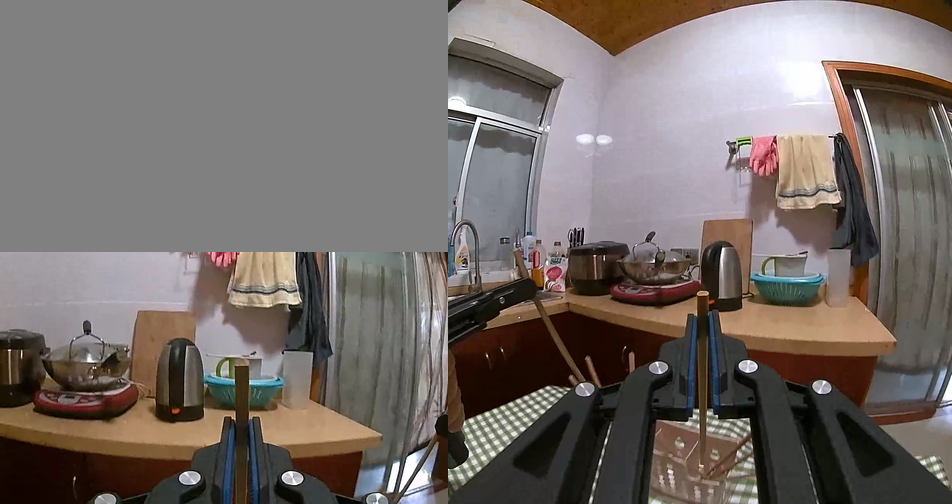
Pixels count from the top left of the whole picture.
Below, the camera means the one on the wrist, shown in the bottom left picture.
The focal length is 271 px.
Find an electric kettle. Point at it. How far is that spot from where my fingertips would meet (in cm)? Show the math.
Where the fingertips would meet: pixel (241, 429), depth ≈ 13.1 cm
Electric kettle: pixel (179, 385), depth ≈ 72.3 cm
Forward = object depth − fingertip depth = 72.3 − 13.1 = 59.2 cm
Right of the fingertips ≈ -16.7 cm
Down from the fingertips ≈ 3.7 cm
Straight-line distance = √(forward² + right² + down²) = √(59.2² + (-16.7)² + 3.7²) = 61.6 cm
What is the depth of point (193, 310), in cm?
112.8
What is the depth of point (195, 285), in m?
1.125
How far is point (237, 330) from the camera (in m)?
1.163
